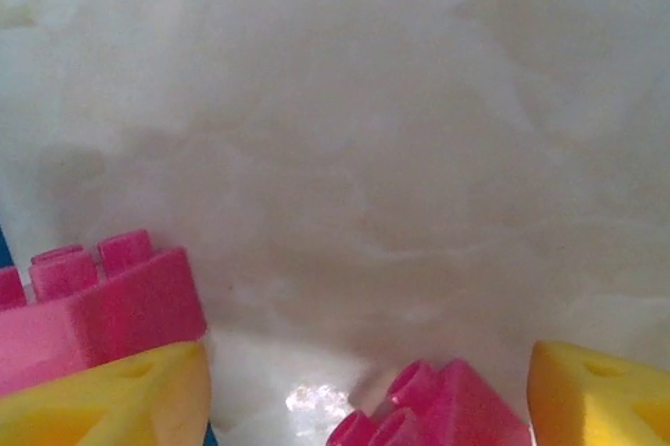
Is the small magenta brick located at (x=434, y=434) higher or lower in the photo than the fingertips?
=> lower
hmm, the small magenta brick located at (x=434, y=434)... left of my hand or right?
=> right
